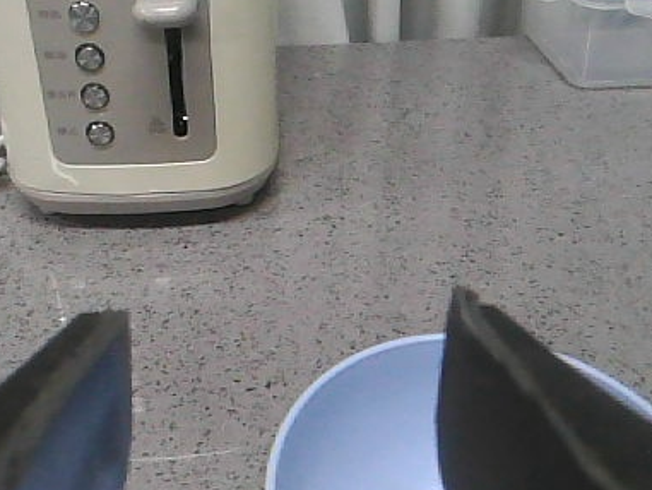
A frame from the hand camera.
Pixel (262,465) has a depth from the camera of 33 centimetres.
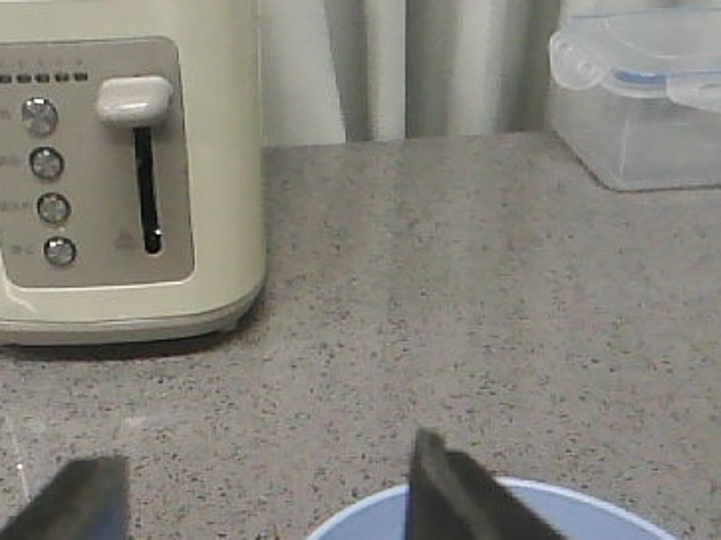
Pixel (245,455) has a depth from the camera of 40 centimetres.
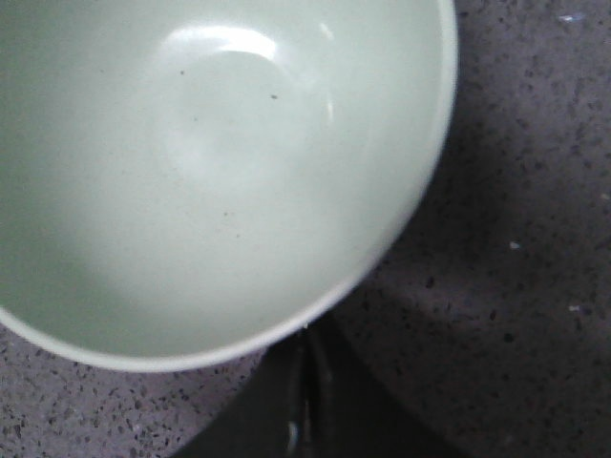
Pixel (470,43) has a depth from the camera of 15 centimetres.
